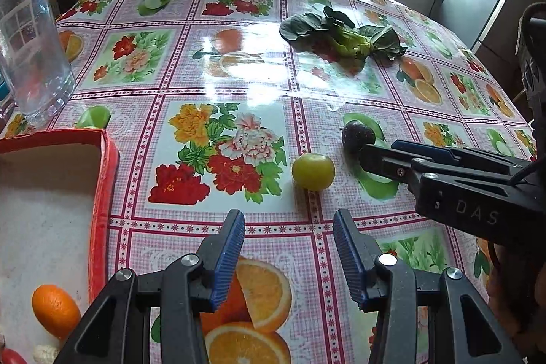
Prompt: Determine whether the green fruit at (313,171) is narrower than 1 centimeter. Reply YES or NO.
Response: NO

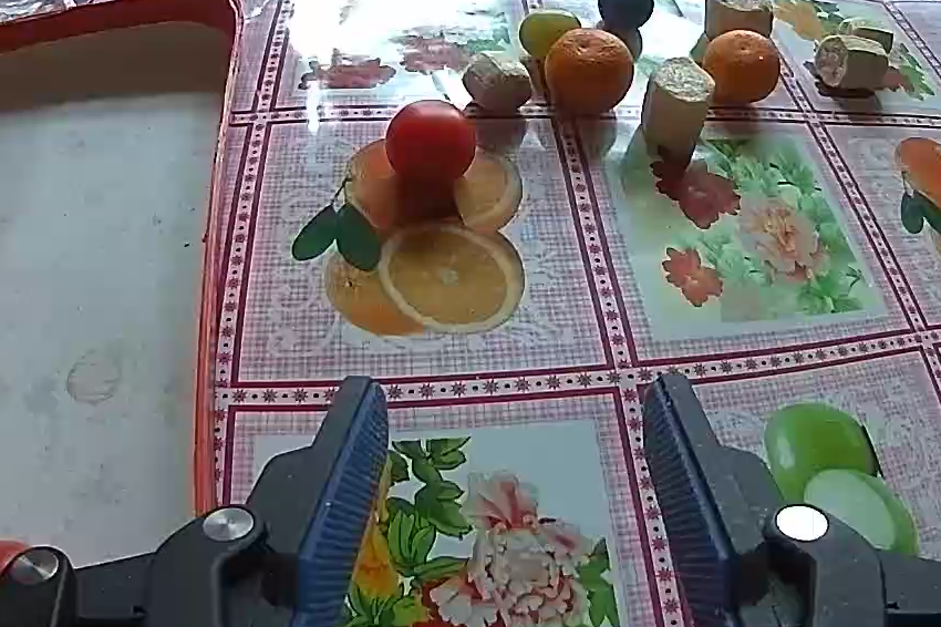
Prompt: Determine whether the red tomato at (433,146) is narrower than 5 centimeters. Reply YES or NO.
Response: YES

